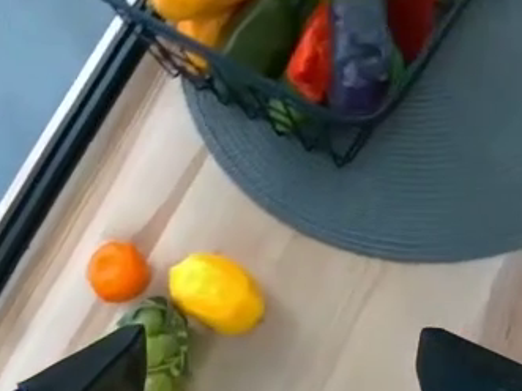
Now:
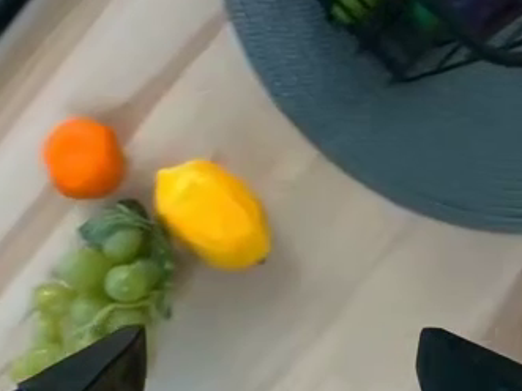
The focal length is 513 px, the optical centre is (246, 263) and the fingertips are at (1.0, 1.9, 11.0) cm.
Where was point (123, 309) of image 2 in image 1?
[150, 373]
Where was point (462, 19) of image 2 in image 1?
[347, 106]
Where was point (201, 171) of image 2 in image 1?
[200, 259]
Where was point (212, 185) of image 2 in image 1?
[207, 267]
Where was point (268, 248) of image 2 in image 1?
[263, 309]
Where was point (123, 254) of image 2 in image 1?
[147, 331]
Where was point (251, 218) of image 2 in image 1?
[243, 286]
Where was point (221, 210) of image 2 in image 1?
[216, 284]
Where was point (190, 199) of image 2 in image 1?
[192, 280]
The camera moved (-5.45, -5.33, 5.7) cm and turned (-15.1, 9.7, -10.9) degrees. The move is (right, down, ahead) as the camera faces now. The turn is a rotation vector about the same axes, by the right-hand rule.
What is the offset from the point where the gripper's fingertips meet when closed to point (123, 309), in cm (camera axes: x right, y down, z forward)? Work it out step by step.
Same point in image 1: (150, 373)
Lens distortion: small
Without the rotation = (150, 373) rotated by (15.1, -9.7, 10.9) degrees = (52, 209)
Shift in y = 209 - 309 = -100 px
Pixels from centre = 209 - 263 = -54 px
Depth = (focal length * move down - pixels from centre * move ahead) / shift = (513 * (-5.33) - (-54) * 5.7) / (-100) = (-2734.29 - (-307.8)) / (-100) = -2426.49 / (-100) = 24.3 cm
Right of the camera = (x - centre x) * depth / focal length = (123 - 246) * 24.3 / 513 = -5.8 cm
Down from the camera = (y - centre y) * depth / focal length = (309 - 263) * 24.3 / 513 = 2.2 cm
Offset = (right, down, depth) - fingertips = (-5.8, 2.2, 24.3) - (1.0, 1.9, 11.0) = (-6.8, 0.3, 13.3) cm
Would closing now pinch that exact spot? no
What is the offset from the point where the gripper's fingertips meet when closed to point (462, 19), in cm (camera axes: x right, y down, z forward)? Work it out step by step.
Same point in image 1: (347, 106)
Lens distortion: small
Without the rotation = (347, 106) rotated by (15.1, -9.7, 10.9) degrees = (310, -35)
Shift in x = 310 - 462 = -152 px
Pixels from centre = 310 - 246 = 64 px
Depth = (focal length * move right - pixels from centre * move ahead) / shift = (513 * (-5.45) - 64 * 5.7) / (-152) = (-2795.85 - 364.8) / (-152) = -3160.65 / (-152) = 20.8 cm
Right of the camera: about 8.9 cm
Down from the camera: about -10.0 cm
Offset = (right, down, depth) - fingertips = (8.9, -10.0, 20.8) - (1.0, 1.9, 11.0) = (7.9, -11.9, 9.8) cm
Would closing now pinch that exact spot? no
